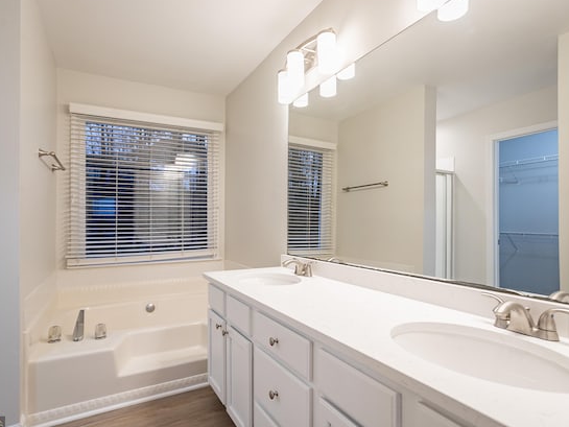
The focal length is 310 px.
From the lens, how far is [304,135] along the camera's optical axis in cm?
205

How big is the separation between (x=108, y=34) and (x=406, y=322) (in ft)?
8.43

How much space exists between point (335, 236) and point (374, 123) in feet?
2.14

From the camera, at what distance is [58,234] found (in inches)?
100

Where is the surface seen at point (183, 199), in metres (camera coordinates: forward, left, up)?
(3.11, 1.03, 0.14)

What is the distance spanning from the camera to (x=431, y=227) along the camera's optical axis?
1.29 m

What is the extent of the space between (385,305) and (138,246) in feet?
8.11

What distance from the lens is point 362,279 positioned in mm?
1564

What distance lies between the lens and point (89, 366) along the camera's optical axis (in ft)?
6.00

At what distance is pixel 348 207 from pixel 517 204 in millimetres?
825

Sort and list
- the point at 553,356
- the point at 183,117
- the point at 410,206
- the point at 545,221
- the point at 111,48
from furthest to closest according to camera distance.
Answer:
the point at 183,117 > the point at 111,48 > the point at 410,206 > the point at 545,221 > the point at 553,356

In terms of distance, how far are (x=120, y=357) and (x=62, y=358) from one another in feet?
1.15

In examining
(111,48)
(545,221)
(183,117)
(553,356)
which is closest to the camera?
(553,356)

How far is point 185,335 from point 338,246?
1.45 metres

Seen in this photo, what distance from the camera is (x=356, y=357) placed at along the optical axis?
2.57ft

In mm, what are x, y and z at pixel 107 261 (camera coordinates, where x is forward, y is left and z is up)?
(2749, 1611, -436)

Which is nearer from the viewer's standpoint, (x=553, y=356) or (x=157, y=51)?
(x=553, y=356)

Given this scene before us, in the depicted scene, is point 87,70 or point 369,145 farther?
point 87,70

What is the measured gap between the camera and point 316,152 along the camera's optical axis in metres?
1.96

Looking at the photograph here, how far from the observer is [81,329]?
2009mm

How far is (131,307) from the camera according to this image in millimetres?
2623

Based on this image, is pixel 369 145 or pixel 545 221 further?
pixel 369 145

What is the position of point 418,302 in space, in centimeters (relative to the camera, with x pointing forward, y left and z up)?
(125, -53, -35)
